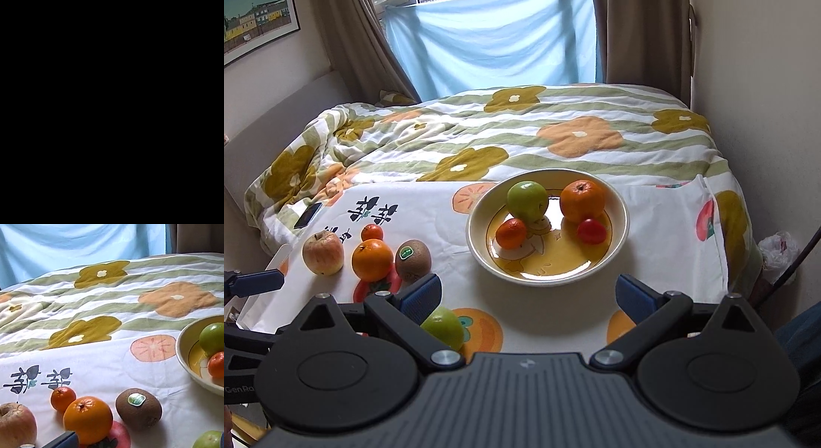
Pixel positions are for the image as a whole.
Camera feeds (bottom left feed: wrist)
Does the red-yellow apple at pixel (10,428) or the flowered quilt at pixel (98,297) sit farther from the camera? the flowered quilt
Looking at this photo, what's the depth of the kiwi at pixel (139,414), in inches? 12.1 in
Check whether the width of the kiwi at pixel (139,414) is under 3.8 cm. no
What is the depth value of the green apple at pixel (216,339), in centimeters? 38.3 cm
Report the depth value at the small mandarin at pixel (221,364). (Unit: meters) 0.354 m
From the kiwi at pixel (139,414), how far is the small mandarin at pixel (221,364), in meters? 0.135 m
